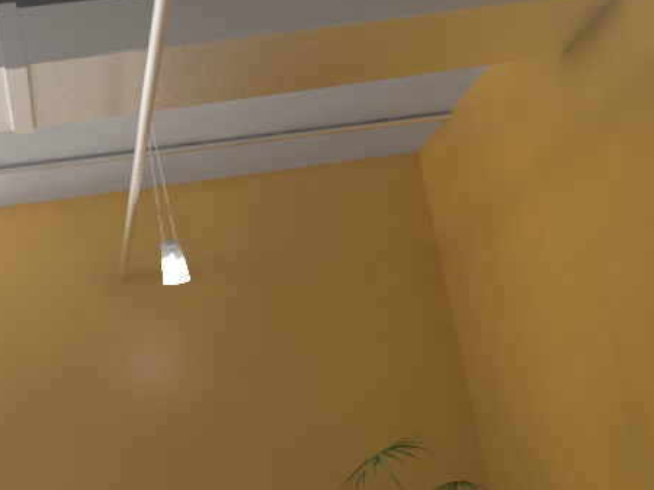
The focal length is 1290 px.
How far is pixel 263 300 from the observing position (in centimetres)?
1088

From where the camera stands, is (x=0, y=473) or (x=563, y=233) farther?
(x=0, y=473)

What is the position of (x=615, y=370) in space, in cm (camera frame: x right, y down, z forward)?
(182, 79, 802)

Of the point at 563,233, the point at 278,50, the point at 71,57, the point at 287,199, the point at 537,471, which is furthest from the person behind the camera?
the point at 287,199

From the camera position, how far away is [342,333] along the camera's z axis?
35.9 ft

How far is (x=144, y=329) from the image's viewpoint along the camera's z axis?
10.7 meters

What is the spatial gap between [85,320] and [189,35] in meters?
4.46

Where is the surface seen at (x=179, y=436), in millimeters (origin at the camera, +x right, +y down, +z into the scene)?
(-1173, 1542, 10503)

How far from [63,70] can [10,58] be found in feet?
0.96

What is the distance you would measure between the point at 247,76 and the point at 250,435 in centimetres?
415

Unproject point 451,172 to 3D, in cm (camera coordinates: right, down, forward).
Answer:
(103, -60, 1061)

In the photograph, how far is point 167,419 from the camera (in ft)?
34.5

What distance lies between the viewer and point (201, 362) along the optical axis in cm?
1067

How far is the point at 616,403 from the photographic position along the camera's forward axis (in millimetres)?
8066

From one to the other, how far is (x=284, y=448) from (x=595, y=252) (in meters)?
3.67

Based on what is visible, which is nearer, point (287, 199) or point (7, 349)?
point (7, 349)

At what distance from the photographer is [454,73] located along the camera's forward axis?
9433mm

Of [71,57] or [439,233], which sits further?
[439,233]

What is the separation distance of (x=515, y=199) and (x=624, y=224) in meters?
1.76

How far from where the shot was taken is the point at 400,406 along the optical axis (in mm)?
10881

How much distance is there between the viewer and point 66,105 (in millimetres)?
7154

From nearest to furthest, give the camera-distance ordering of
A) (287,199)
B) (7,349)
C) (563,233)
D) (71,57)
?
(71,57)
(563,233)
(7,349)
(287,199)

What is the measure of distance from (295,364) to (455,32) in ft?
14.0
